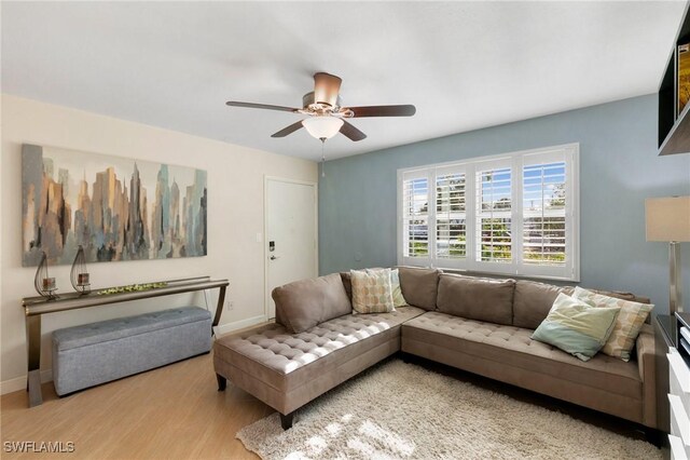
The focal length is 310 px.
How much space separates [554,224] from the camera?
9.94 ft

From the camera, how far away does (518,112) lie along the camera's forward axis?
3.01 m

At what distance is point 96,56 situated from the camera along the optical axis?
6.47 ft

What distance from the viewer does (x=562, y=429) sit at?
1972 mm

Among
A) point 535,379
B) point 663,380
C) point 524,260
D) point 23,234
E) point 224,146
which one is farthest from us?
point 224,146

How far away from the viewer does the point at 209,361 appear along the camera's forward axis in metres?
3.14

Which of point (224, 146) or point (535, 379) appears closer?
point (535, 379)

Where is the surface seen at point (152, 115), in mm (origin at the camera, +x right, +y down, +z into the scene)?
(-1856, -1108, 2975)

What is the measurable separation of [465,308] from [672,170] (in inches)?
78.7

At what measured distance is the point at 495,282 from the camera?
3.01m

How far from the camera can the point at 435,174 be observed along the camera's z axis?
3.88 m

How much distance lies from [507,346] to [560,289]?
80cm

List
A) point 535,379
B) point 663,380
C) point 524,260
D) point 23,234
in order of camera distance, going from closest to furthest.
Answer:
point 663,380 → point 535,379 → point 23,234 → point 524,260

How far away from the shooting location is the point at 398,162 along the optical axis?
4.20 m

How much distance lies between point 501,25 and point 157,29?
1.91 meters

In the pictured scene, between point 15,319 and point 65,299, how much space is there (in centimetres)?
51

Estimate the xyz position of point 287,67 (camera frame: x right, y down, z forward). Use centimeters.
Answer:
(-39, -110, 209)

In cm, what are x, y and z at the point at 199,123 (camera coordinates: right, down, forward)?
(-152, -111, 323)

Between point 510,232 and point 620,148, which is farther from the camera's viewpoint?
point 510,232

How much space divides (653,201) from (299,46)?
263 cm

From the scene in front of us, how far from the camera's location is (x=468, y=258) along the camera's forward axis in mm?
3602

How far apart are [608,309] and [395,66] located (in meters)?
2.27
